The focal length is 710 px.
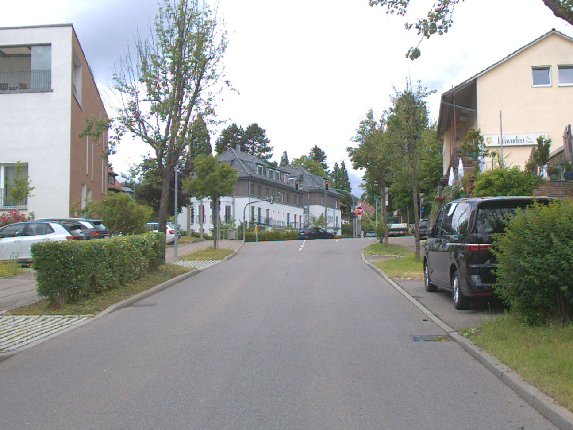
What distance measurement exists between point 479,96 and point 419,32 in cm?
3233

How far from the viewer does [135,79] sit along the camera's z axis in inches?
854

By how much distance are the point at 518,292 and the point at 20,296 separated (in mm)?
11571

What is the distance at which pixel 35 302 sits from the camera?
15.0 m

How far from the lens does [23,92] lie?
41.0 m

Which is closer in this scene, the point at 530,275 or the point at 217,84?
the point at 530,275

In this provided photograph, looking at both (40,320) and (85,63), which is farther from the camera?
(85,63)

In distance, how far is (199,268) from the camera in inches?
1013

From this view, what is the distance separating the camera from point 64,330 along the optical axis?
10.9 m

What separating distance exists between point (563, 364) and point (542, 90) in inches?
1406

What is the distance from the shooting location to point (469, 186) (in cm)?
3008

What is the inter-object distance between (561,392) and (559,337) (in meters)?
2.06

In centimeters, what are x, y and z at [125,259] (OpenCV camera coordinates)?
(-374, 100, 1698)

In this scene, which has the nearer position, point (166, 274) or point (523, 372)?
point (523, 372)

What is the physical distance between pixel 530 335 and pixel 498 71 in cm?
3416

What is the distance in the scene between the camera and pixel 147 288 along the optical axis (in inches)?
691

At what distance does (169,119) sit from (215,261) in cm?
913

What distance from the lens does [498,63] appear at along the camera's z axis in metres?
39.6

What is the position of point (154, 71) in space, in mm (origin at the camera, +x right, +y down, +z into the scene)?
(-4116, -4261, 22640)

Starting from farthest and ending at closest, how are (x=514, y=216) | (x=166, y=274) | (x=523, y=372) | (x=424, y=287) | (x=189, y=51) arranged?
1. (x=189, y=51)
2. (x=166, y=274)
3. (x=424, y=287)
4. (x=514, y=216)
5. (x=523, y=372)

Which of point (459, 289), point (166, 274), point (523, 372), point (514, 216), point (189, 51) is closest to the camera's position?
point (523, 372)

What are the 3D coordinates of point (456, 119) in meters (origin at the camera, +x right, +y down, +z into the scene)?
(11.77, -6.29, 48.89)

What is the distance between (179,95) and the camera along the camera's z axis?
890 inches
